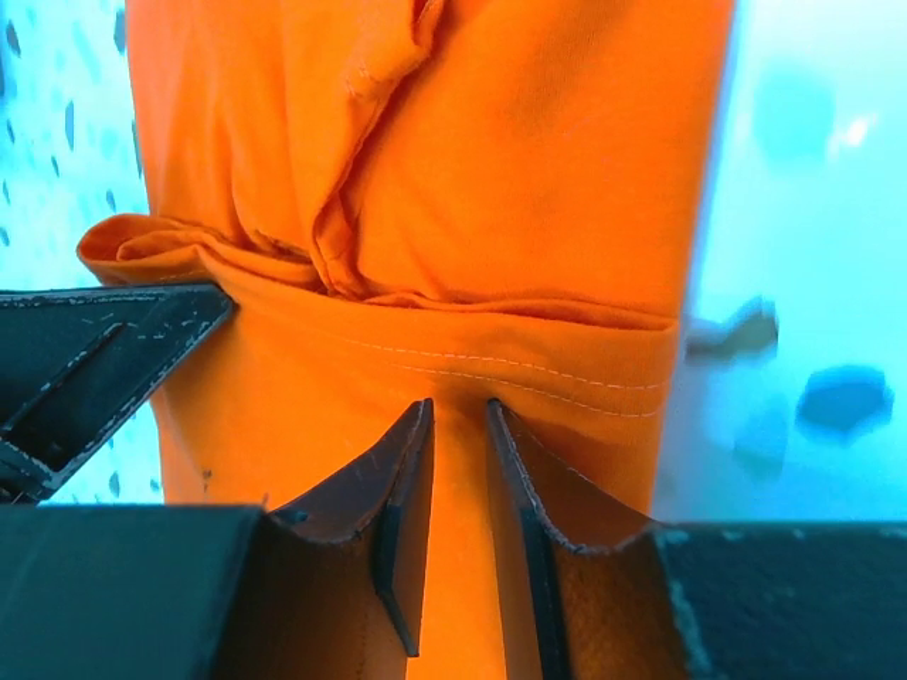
[INFO] sensor-to-orange cloth at <440, 197> distance: 0.143 metres.
[INFO] the orange cloth at <440, 197> lateral offset from jaws: 0.005 metres left.
